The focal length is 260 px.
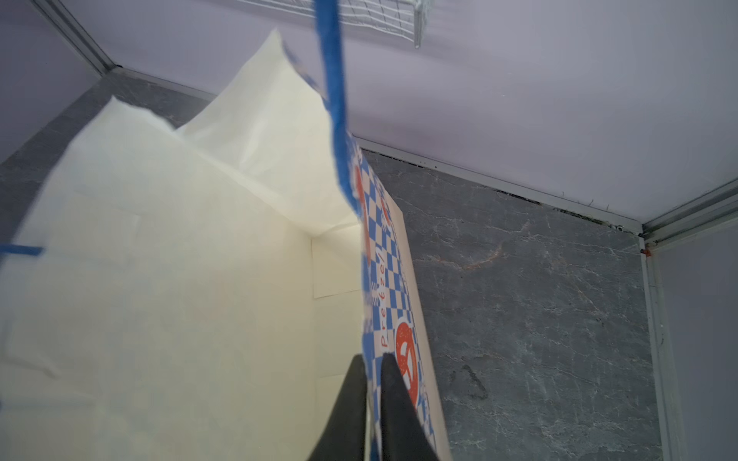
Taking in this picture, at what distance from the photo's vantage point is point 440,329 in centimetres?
36.3

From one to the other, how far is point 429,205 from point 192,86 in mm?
570

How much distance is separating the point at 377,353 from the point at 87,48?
2.913 feet

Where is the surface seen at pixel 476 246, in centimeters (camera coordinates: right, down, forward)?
(16.5, 3.7, 41.5)

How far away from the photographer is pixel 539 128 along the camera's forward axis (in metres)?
0.389

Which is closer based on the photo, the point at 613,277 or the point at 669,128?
the point at 669,128

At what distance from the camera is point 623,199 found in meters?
0.439

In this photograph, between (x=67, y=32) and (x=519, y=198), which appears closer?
(x=519, y=198)

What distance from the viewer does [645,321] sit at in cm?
37.4

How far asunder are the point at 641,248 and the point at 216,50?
813 mm

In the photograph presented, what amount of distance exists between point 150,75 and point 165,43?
0.130 metres

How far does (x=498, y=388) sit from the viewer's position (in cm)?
33.4

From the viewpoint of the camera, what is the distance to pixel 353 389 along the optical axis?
0.244 feet

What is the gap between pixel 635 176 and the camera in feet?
1.305

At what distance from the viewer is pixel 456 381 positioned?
0.337 metres

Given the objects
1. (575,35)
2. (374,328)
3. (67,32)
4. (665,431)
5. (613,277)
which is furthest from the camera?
(67,32)

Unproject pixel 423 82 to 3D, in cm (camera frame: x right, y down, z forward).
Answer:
(7.7, -19.7, 39.2)

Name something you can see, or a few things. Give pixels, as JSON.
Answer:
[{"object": "paper bag", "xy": [180, 279]}]
